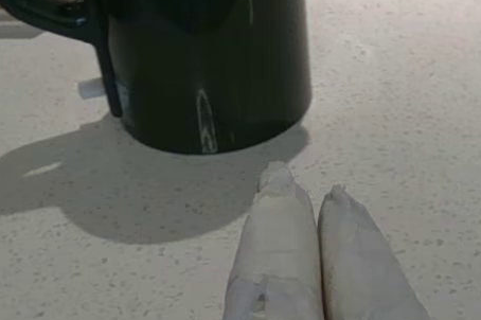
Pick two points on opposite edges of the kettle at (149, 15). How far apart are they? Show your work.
Real size ≈ 18.0 cm
Edge pixels: (12, 15), (306, 15)
Apparent size = 306 − 12 = 294 px
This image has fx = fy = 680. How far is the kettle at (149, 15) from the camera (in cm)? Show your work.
Distance from the camera = focal length × real size ÷ apparent size = 680 × 18.0 ÷ 294 = 41.6 cm
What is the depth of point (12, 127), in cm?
49.0
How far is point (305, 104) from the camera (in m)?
0.47
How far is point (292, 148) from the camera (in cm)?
44.3
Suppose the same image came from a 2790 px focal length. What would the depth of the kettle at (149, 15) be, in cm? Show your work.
Distance from the camera = focal length × real size ÷ apparent size = 2790 × 18.0 ÷ 294 = 170.8 cm
